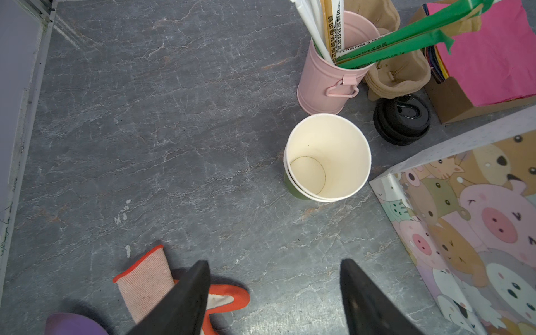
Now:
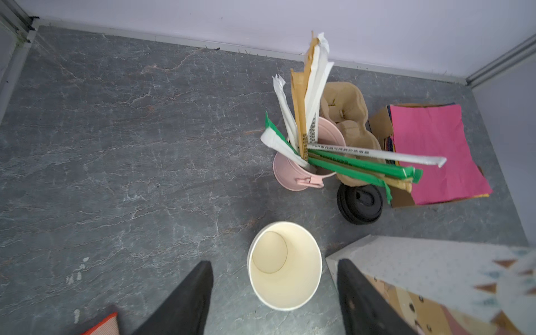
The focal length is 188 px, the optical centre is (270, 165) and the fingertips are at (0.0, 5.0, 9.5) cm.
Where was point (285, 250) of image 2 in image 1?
[323, 173]
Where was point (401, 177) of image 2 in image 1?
[465, 12]
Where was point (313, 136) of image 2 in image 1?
[339, 40]
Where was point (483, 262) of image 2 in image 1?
out of view
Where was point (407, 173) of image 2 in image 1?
[473, 2]
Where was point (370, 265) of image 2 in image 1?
[428, 156]
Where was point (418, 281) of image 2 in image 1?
[506, 133]
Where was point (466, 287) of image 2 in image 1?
out of view
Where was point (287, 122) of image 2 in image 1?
[308, 14]
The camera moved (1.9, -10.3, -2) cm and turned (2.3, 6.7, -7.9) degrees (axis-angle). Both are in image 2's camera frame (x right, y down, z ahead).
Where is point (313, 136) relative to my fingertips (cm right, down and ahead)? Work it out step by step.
In image 1: (339, 40)
Lens distortion: small
With the camera's turn undone = (339, 40) rotated by (-2.3, -6.7, 7.9) degrees = (328, 64)
Disparity in y = 64 - 136 = -72 px
Pixels from centre = 64 - 165 = -101 px
Depth = (focal length * move down - pixels from centre * move ahead) / disparity = (188 * (-10.3) - (-101) * (-2)) / (-72) = (-1936.4 - 202) / (-72) = -2138.4 / (-72) = 29.7 cm
Right of the camera ≈ 6.9 cm
Down from the camera ≈ -4.2 cm
From the fingertips = (right, down, depth) - fingertips = (6.9, -4.2, 29.7) - (0.0, 5.0, 9.5) = (6.9, -9.2, 20.2) cm
Between the fingers? no
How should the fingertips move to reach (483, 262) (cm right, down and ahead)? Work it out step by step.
In image 1: out of view, so can't triangulate
Estimated depth ≈ 18.0 cm
Right of the camera ≈ 20.5 cm
Down from the camera ≈ 8.8 cm
From the fingertips = (right, down, depth) - fingertips = (20.5, 8.8, 18.0) - (0.0, 5.0, 9.5) = (20.5, 3.8, 8.5) cm
Between the fingers? no
